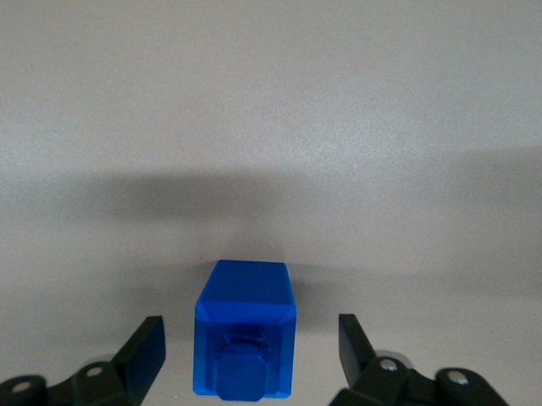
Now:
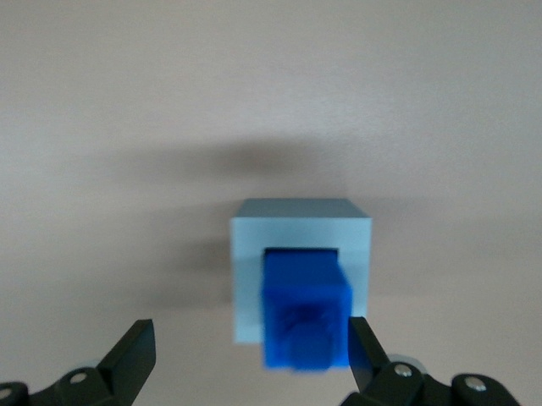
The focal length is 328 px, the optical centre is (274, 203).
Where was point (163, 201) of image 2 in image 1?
[499, 122]
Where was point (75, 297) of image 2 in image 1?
[348, 258]
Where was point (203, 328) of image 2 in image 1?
[523, 309]
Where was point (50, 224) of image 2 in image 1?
[331, 146]
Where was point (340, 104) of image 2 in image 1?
out of view
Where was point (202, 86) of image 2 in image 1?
out of view
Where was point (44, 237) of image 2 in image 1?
[318, 165]
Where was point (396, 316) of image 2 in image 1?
out of view
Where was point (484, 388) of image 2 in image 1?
on the gripper
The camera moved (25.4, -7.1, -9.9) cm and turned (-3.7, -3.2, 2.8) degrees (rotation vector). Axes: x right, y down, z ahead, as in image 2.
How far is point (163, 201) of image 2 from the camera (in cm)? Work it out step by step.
Same point in image 1: (499, 122)
Lens distortion: small
Without the rotation = (499, 122) rotated by (3.7, 3.2, -2.8) degrees = (527, 83)
Shift in x = 527 - 163 = 364 px
Pixels from centre = 527 - 274 = 253 px
Depth = (focal length * move right - pixels from centre * move ahead) / shift = (328 * 25.4 - 253 * (-9.9)) / 364 = (8331.2 - (-2504.7)) / 364 = 10835.9 / 364 = 29.8 cm
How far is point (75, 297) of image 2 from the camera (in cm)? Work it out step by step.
Same point in image 1: (348, 258)
Lens distortion: small
Without the rotation = (348, 258) rotated by (3.7, 3.2, -2.8) degrees = (369, 233)
Shift in x = 369 - 75 = 294 px
Pixels from centre = 369 - 274 = 95 px
Depth = (focal length * move right - pixels from centre * move ahead) / shift = (328 * 25.4 - 95 * (-9.9)) / 294 = (8331.2 - (-940.5)) / 294 = 9271.7 / 294 = 31.5 cm
